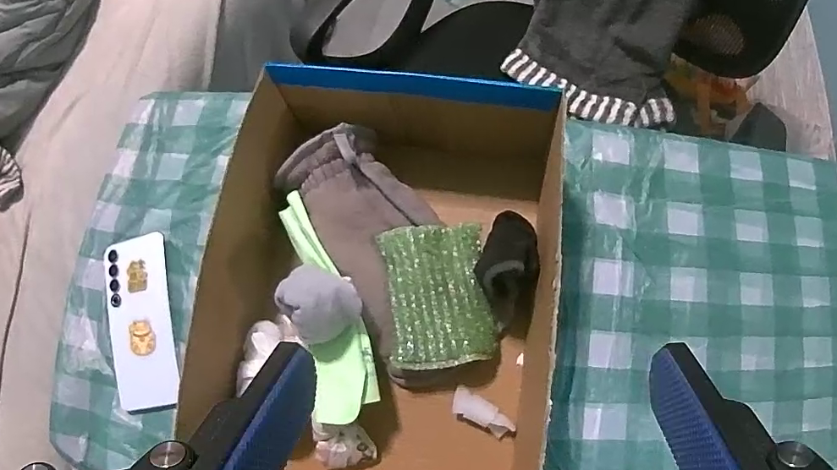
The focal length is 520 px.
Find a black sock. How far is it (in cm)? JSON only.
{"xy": [509, 265], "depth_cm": 33.8}
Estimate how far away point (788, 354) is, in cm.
39.6
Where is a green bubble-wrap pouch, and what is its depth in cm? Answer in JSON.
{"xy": [437, 308], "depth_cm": 36.8}
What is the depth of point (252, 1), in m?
0.96
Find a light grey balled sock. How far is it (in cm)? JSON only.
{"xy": [315, 303], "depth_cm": 32.0}
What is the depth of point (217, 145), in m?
0.46
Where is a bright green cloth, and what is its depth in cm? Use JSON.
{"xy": [340, 375], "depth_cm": 34.1}
